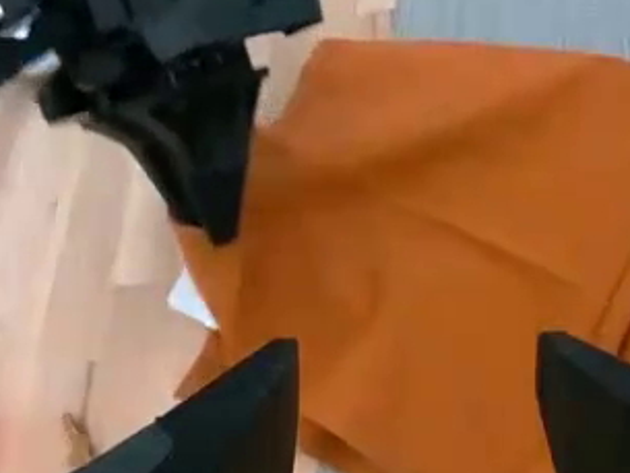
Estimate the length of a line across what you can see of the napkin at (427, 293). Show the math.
True span ≈ 25.1 cm
Endpoints: (335, 469), (557, 49)
Span in the image = √((557 − 335)² + (469 − 49)²) = 475 px
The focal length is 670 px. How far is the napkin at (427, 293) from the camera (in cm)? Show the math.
Distance from the camera = focal length × true span ÷ span in the image = 670 × 25.1 ÷ 475 = 35.4 cm
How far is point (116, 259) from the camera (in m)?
0.41
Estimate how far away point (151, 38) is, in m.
0.22
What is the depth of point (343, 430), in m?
0.32
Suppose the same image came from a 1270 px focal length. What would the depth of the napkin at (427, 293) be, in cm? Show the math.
Distance from the camera = focal length × true span ÷ span in the image = 1270 × 25.1 ÷ 475 = 67.1 cm
